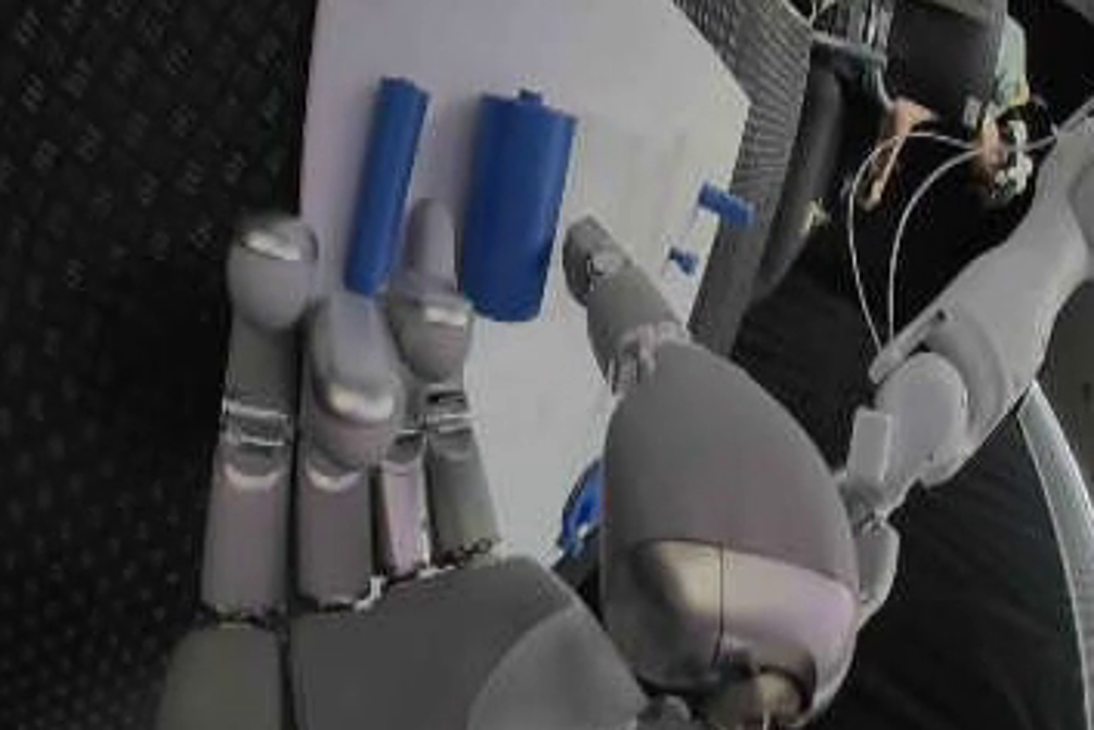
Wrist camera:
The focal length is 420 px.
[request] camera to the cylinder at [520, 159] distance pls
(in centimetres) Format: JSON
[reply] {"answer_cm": 13.2}
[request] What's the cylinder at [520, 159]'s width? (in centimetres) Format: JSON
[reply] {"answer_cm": 3.0}
